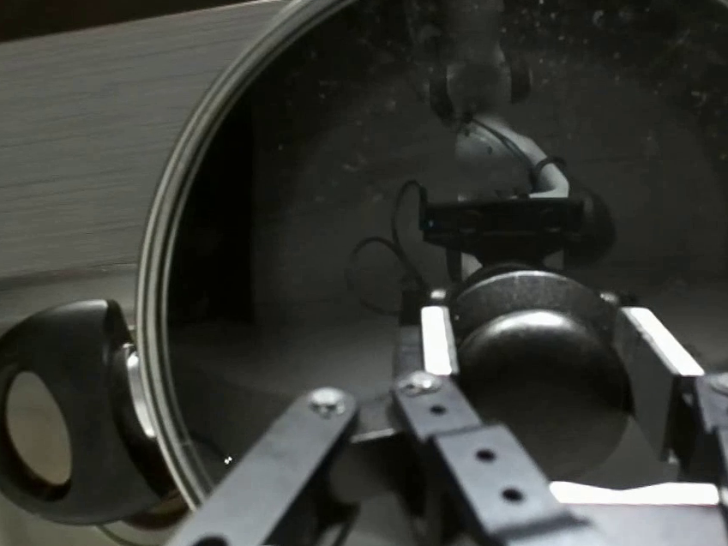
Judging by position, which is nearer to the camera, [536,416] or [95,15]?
[536,416]

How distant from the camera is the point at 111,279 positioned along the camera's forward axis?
1.098 feet

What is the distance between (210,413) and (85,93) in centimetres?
17.9

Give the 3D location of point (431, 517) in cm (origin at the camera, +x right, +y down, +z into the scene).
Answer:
(1.2, 4.2, 10.7)

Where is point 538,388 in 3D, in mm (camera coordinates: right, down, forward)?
(43, 29, 152)

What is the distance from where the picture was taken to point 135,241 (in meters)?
0.329

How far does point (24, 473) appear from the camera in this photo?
0.241 meters

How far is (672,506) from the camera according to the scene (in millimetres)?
92

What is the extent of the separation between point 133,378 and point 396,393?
5.55 inches

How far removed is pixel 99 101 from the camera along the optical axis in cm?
31.9

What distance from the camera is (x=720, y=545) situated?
3.29 inches

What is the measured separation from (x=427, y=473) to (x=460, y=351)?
0.053 m

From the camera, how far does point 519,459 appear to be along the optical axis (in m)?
0.094

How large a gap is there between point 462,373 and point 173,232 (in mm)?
111

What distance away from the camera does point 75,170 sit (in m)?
0.328

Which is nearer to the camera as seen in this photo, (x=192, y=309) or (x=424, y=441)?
(x=424, y=441)

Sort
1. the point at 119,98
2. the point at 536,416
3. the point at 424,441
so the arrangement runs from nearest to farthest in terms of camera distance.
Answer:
the point at 424,441 → the point at 536,416 → the point at 119,98

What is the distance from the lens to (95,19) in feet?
3.863

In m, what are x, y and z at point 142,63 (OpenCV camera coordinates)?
(-0.105, -0.100, 0.312)

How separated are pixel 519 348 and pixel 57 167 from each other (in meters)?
0.269

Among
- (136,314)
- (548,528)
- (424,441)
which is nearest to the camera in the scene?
(548,528)

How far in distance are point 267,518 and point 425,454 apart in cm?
3.0

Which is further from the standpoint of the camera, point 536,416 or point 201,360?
point 201,360
